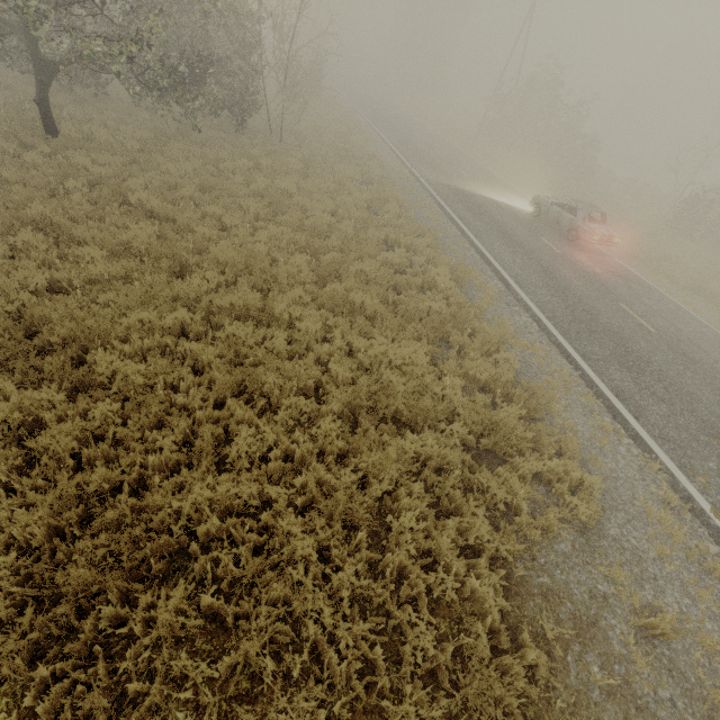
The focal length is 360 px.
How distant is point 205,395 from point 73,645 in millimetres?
3104

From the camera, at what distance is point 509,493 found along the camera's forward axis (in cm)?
541

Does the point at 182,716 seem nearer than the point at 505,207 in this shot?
Yes

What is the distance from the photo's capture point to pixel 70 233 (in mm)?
7793

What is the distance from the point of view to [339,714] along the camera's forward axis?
11.2ft

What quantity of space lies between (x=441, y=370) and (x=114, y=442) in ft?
18.4

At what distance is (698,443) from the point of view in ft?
23.3

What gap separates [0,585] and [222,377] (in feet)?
10.2

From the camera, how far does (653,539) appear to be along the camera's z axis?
539 cm

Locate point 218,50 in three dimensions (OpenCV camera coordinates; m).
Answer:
(-5.78, -12.69, 14.73)

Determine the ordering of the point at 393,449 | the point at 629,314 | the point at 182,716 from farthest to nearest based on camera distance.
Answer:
1. the point at 629,314
2. the point at 393,449
3. the point at 182,716

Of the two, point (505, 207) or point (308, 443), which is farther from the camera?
point (505, 207)

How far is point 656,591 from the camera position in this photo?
4.84 metres

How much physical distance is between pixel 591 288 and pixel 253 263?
35.5 ft

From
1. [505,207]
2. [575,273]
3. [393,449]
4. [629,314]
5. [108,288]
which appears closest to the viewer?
[393,449]

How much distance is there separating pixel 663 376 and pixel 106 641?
1132 centimetres

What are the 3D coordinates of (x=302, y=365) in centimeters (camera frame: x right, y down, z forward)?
(-97, 8, 604)

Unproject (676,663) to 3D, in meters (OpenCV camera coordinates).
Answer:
(3.72, 3.56, 4.23)

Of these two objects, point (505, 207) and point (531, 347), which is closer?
point (531, 347)

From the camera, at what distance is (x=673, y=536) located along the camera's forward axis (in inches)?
220

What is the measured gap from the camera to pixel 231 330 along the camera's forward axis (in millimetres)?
6250

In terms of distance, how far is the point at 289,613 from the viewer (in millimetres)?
3918
